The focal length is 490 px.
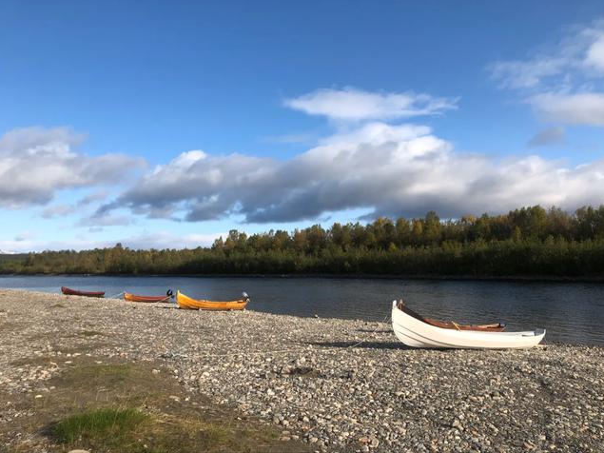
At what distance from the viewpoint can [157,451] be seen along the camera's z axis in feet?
25.2

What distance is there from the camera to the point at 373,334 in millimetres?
28052

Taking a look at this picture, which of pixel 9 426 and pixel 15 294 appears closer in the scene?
pixel 9 426

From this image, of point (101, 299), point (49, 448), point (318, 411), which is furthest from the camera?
point (101, 299)

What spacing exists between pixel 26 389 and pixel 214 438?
6.11 meters

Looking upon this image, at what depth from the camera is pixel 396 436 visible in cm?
918

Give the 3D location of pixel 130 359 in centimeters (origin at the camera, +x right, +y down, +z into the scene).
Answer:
(-579, 450, 1653)

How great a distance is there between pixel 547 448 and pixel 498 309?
44.0 meters

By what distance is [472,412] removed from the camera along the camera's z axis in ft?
35.2

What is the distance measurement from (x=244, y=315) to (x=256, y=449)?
3169 centimetres

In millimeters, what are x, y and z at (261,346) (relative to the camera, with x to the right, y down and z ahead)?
(-1722, 5078, 20556)

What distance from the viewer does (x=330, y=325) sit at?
107 feet

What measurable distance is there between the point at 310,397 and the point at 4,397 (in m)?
6.98

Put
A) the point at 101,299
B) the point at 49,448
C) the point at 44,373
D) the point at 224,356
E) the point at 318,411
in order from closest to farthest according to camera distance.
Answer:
the point at 49,448, the point at 318,411, the point at 44,373, the point at 224,356, the point at 101,299

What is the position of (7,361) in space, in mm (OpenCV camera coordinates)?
(-9352, 4277, 15492)

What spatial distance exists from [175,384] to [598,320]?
128ft

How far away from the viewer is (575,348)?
2578 cm

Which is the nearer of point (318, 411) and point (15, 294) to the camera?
point (318, 411)

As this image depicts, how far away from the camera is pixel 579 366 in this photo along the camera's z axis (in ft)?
57.3

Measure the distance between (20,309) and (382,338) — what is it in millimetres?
29239

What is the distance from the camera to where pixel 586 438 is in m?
9.47

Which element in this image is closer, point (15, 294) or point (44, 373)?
point (44, 373)

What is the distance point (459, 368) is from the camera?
15650 mm
